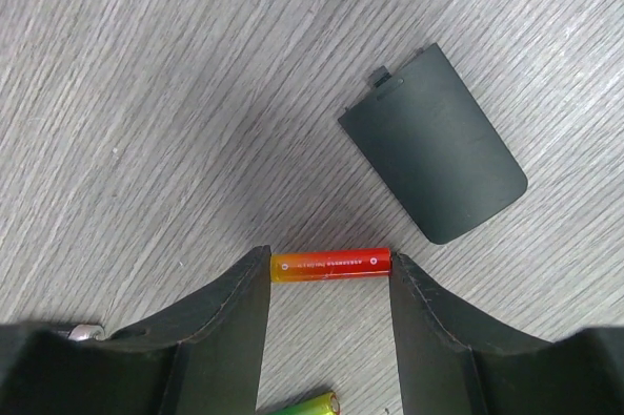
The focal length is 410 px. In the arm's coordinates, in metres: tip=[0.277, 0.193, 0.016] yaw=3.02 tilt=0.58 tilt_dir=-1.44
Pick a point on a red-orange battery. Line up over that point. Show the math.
Red-orange battery: pixel (290, 267)
Where the gripper would land: (330, 263)
Error right in the picture ≈ -0.012 m
Error up in the picture ≈ 0.001 m
Picture right, in the arm's axes = (cos(yaw), sin(yaw)) = (cos(3.02), sin(3.02)) = (-0.993, 0.121)
Picture up, in the arm's axes = (-sin(yaw), cos(yaw)) = (-0.121, -0.993)
Move = error right × picture right + error up × picture up = -0.012 × (-0.993, 0.121) + 0.001 × (-0.121, -0.993) = (0.012, -0.002) m
Goal = tip + move = (0.277, 0.193) + (0.012, -0.002) = (0.289, 0.191) m
Distance to move = √(0.012² + (-0.002)²) = 0.012 m
Lined up before the move (within 0.02 m)? 0.012 < 0.02, so yes
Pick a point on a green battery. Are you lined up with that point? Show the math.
Green battery: pixel (317, 411)
Where the gripper would land: (330, 263)
Error right in the picture ≈ -0.004 m
Error up in the picture ≈ -0.065 m
Picture right, in the arm's axes = (cos(yaw), sin(yaw)) = (cos(3.02), sin(3.02)) = (-0.993, 0.121)
Picture up, in the arm's axes = (-sin(yaw), cos(yaw)) = (-0.121, -0.993)
Move = error right × picture right + error up × picture up = -0.004 × (-0.993, 0.121) + (-0.065) × (-0.121, -0.993) = (0.012, 0.064) m
Goal = tip + move = (0.277, 0.193) + (0.012, 0.064) = (0.289, 0.257) m
Distance to move = √(0.012² + 0.064²) = 0.065 m
Lined up (within 0.02 m)? 0.065 ≥ 0.02, so no
